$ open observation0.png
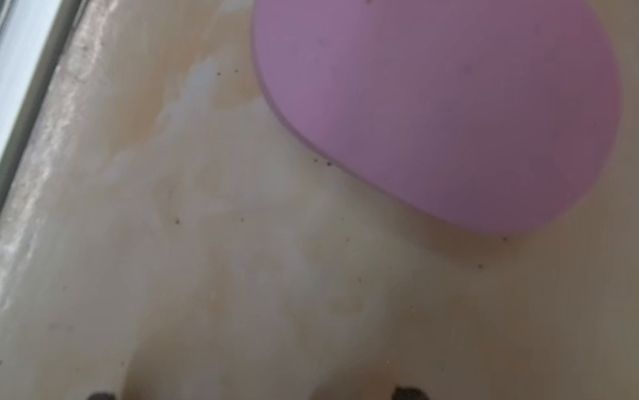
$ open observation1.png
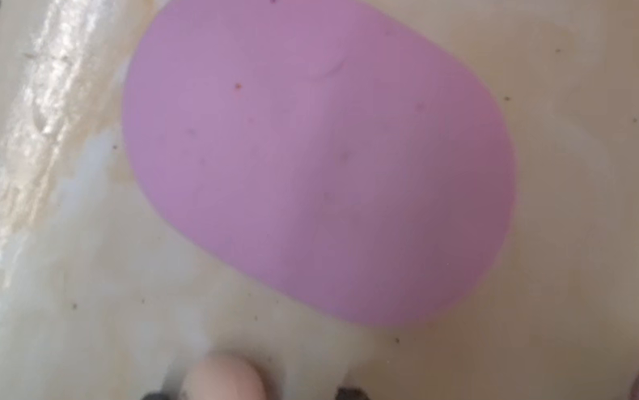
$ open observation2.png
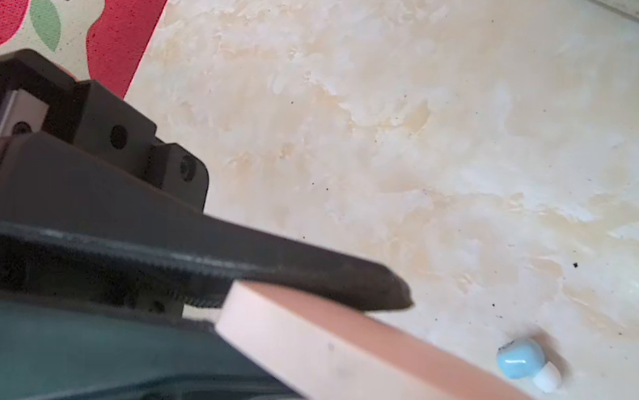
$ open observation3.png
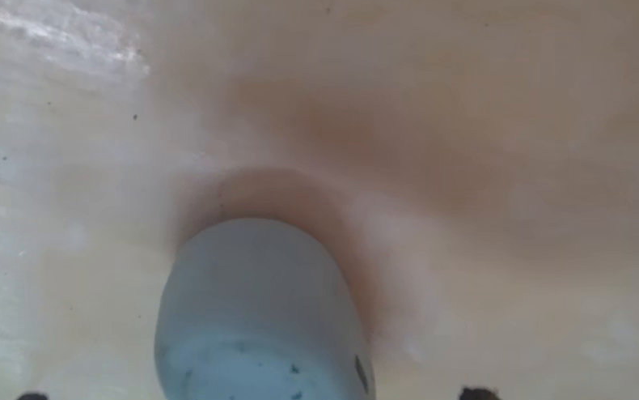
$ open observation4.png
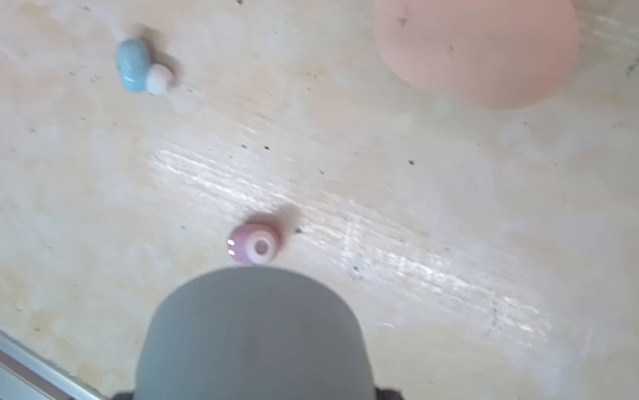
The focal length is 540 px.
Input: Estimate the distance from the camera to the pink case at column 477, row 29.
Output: 168 millimeters.
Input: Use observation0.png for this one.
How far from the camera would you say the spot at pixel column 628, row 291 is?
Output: 120 millimeters.
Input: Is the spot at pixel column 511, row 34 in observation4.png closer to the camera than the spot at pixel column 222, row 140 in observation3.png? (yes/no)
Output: No.
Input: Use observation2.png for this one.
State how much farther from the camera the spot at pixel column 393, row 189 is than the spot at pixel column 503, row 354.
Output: 68 millimeters.
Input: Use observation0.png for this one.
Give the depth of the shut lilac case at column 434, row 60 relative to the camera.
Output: 84 millimeters.
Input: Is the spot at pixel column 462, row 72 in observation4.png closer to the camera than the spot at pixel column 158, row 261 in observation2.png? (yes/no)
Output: No.
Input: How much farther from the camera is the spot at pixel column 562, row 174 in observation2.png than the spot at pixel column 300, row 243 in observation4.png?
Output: 63 millimeters.
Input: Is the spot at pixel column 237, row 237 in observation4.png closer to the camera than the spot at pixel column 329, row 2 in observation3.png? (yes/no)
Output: No.
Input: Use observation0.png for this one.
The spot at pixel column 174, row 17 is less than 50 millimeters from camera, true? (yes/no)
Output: No.
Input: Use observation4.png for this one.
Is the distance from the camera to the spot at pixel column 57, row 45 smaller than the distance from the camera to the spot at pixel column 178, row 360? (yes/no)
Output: No.
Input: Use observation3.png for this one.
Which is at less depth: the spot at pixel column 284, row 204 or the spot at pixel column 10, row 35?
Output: The spot at pixel column 10, row 35.
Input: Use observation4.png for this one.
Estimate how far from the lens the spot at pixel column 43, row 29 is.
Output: 238 millimeters.
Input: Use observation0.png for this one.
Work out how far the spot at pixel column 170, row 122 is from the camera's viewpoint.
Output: 101 millimeters.
